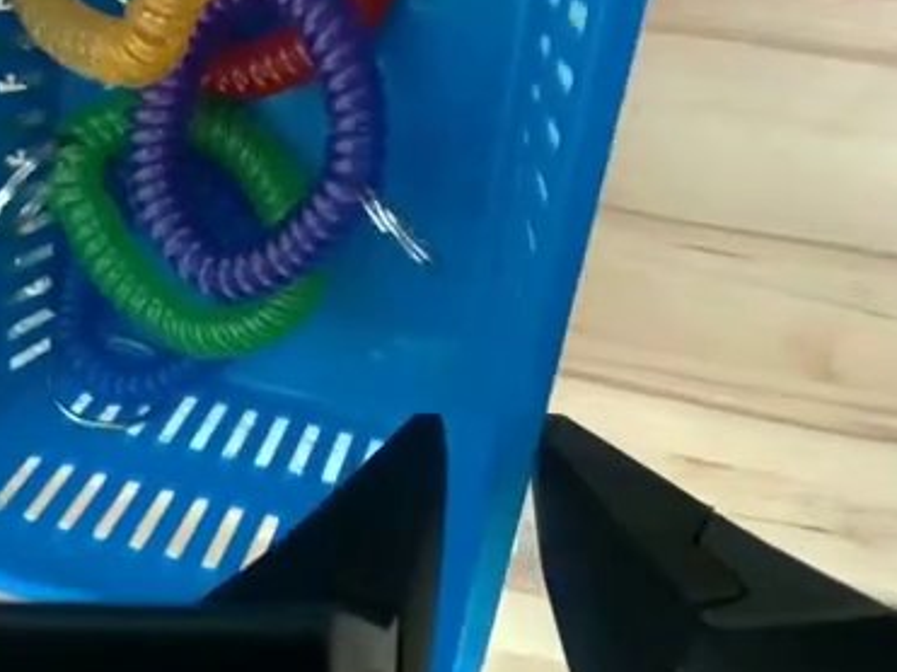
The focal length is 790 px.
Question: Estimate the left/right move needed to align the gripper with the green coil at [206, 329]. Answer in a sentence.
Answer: The sideways correction needed to align the end effector with the green coil at [206, 329] is 59 millimetres left.

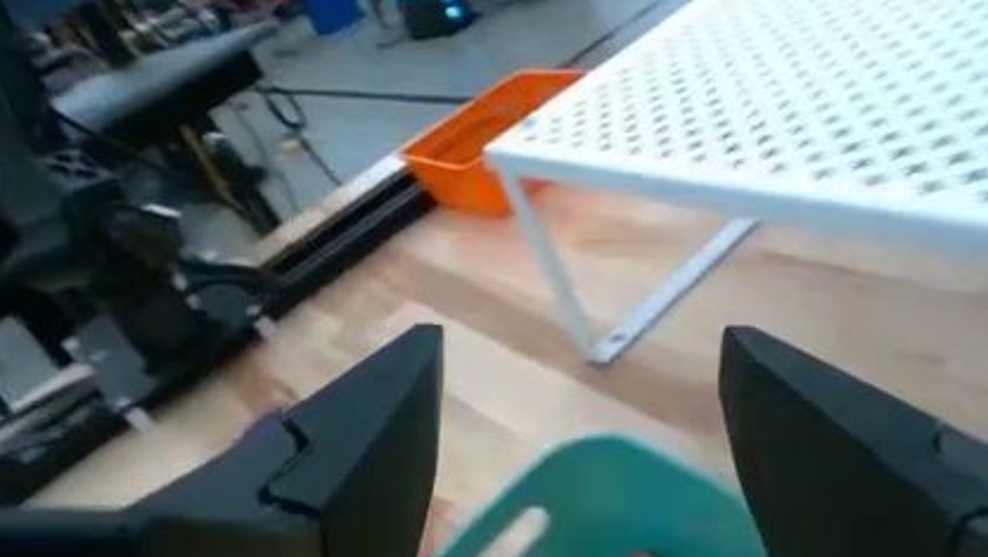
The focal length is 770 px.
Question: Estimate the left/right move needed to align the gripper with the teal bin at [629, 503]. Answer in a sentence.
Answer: The sideways correction needed to align the end effector with the teal bin at [629, 503] is 32 millimetres right.

